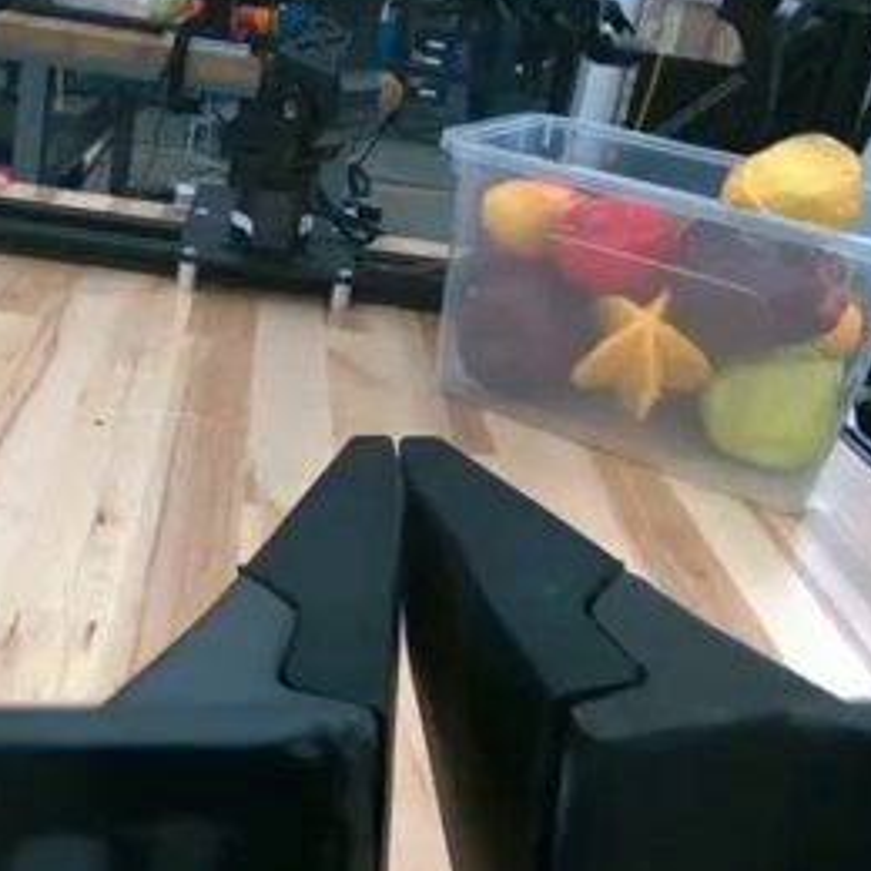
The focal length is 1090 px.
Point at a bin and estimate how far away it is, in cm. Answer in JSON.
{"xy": [631, 269], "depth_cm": 56.3}
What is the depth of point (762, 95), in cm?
71.1
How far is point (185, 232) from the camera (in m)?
0.783
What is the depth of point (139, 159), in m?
2.832
